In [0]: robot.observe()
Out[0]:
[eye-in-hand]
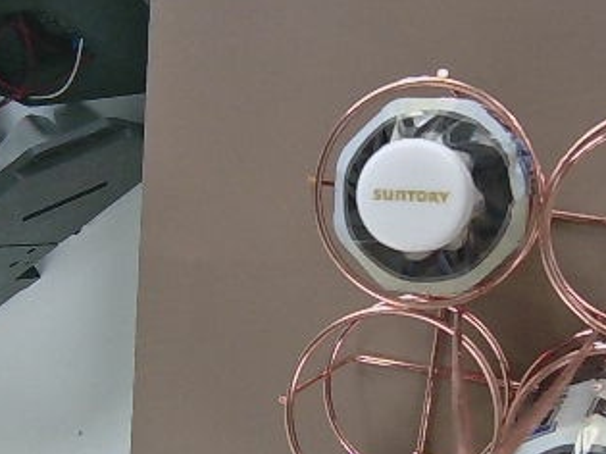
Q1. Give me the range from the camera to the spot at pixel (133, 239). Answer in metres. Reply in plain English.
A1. Maybe 0.602 metres.

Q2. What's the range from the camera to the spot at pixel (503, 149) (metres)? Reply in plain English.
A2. Depth: 0.273 metres.

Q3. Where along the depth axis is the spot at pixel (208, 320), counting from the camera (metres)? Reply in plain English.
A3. The camera is 0.488 metres from the spot at pixel (208, 320).

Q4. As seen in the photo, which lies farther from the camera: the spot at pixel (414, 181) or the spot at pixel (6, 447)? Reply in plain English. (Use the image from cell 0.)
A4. The spot at pixel (6, 447) sits farther back.

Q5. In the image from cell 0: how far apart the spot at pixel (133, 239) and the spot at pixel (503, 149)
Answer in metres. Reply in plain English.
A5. Around 0.372 metres, point to point.

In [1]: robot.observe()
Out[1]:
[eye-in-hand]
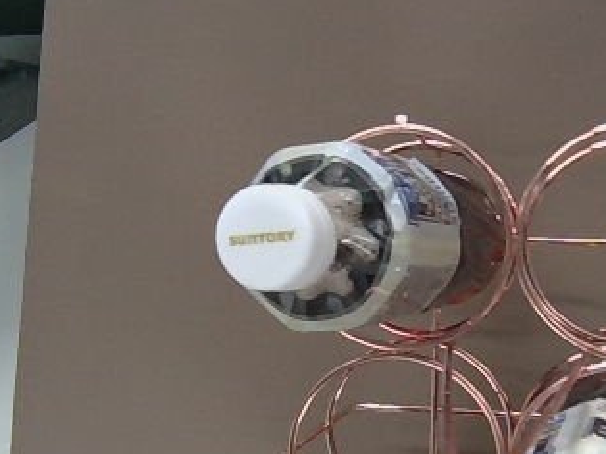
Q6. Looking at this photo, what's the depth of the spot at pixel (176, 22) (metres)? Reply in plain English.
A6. 0.502 metres from the camera.

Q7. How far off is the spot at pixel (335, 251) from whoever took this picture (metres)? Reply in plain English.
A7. Somewhere near 0.278 metres.

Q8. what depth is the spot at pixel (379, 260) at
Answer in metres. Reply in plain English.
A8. The depth is 0.293 metres.

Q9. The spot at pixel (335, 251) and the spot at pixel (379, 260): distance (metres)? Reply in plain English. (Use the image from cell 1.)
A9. Roughly 0.021 metres in a straight line.

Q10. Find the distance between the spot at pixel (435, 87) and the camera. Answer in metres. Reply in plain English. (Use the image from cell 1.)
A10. The depth is 0.470 metres.

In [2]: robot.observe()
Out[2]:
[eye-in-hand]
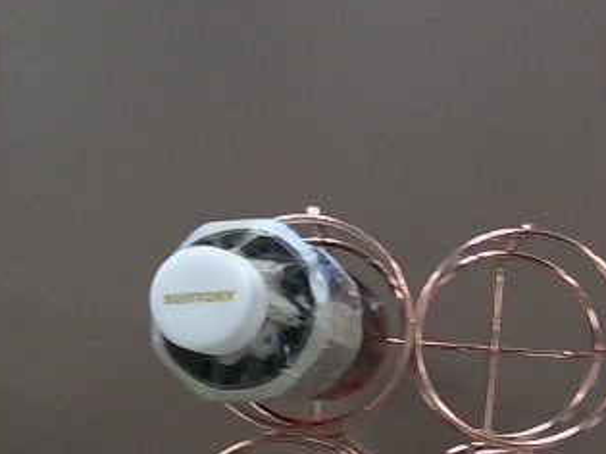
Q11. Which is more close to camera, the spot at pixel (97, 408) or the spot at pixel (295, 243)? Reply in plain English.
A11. The spot at pixel (295, 243) is in front.

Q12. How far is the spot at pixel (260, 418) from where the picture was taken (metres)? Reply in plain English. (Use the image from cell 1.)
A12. 0.498 metres or so.

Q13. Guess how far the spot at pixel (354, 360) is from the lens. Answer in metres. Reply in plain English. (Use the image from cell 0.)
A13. The camera is 0.464 metres from the spot at pixel (354, 360).

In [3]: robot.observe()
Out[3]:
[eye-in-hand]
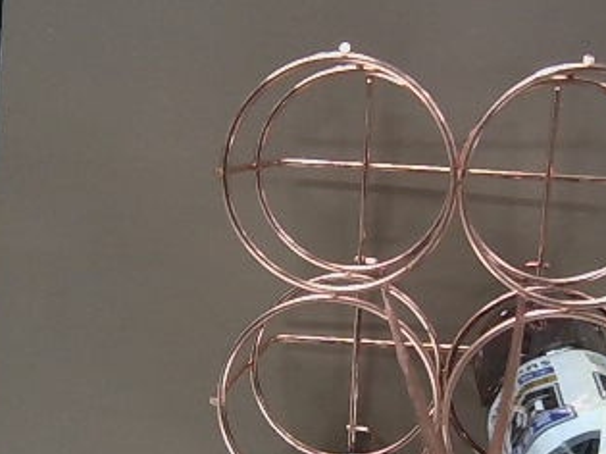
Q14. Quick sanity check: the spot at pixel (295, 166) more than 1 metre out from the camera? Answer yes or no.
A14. No

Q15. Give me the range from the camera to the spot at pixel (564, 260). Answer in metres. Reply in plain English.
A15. I'd say 0.450 metres.

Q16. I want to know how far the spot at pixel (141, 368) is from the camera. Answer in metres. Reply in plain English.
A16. Close to 0.475 metres.

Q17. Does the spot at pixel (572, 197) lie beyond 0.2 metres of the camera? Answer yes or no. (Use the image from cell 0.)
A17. Yes

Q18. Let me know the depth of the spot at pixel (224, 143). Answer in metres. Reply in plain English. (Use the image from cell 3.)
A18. Roughly 0.466 metres from the viewpoint.

